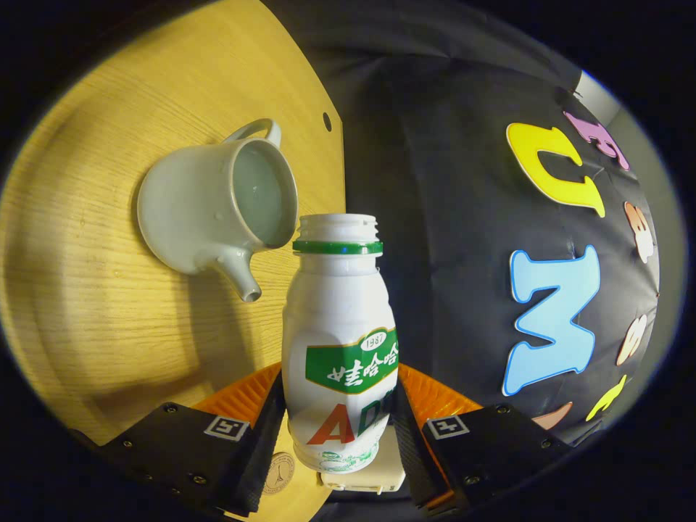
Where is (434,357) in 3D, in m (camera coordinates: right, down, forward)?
(0.156, 0.191, 0.359)

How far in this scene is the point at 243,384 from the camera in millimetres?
88

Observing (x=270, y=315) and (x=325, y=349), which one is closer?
(x=325, y=349)

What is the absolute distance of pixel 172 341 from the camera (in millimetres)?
129

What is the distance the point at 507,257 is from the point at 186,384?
0.469 m

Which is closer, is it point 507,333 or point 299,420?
point 299,420

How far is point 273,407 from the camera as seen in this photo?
0.250 feet

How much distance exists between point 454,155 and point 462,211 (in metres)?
0.143

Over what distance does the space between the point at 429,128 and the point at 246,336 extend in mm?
560

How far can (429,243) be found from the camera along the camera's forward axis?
389 mm

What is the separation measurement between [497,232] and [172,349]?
0.471m

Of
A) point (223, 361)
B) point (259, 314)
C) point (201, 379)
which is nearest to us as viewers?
point (201, 379)

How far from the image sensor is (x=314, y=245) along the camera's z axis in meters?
0.076

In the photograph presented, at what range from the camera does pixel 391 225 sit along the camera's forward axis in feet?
1.387

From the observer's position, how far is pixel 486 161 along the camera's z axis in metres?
0.365

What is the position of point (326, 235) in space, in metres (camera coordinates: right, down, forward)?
(-0.007, -0.010, 0.077)

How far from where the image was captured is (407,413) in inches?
2.80
